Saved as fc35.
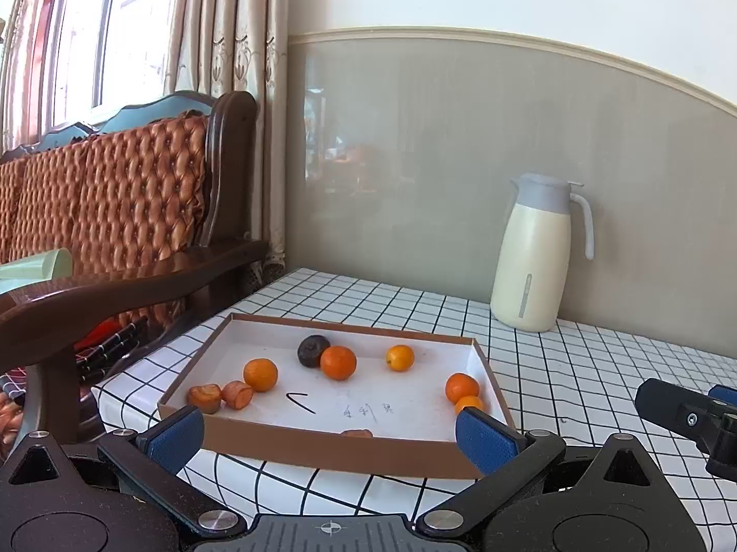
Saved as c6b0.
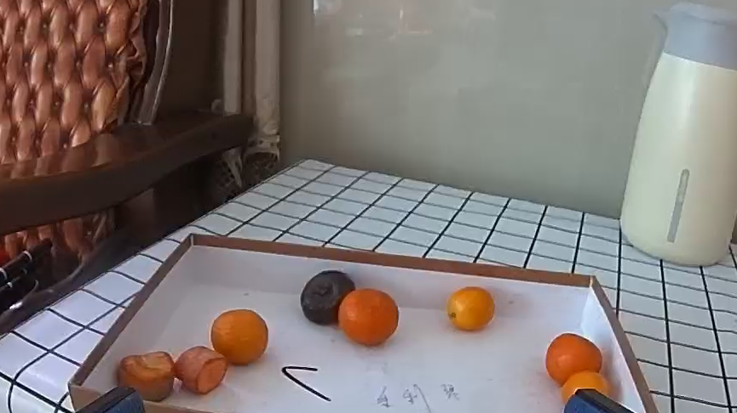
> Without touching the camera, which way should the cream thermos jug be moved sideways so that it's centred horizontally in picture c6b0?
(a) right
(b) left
(b) left
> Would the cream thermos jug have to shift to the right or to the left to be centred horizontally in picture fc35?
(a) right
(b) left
(b) left
